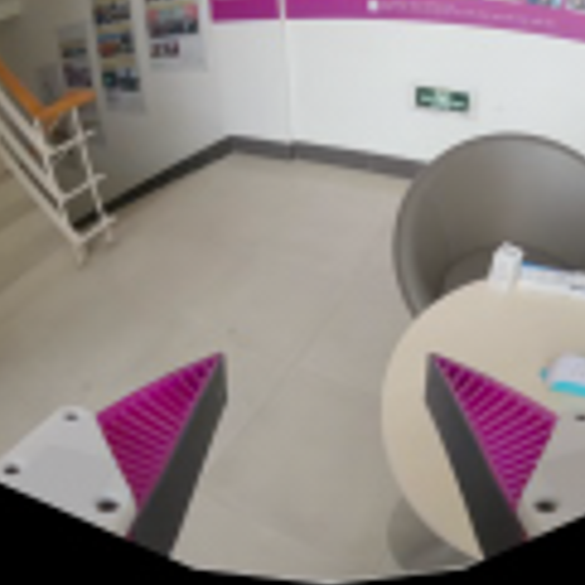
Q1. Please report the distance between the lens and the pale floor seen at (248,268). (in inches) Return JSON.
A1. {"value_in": 84.9}

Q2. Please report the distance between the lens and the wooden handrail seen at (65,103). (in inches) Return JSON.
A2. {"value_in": 62.5}

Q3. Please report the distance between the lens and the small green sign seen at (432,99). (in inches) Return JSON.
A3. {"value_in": 87.8}

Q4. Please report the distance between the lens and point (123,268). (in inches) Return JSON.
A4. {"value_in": 87.6}

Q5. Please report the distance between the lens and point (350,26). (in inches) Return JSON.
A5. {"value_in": 85.9}

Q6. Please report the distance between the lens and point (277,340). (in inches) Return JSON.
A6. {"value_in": 70.0}

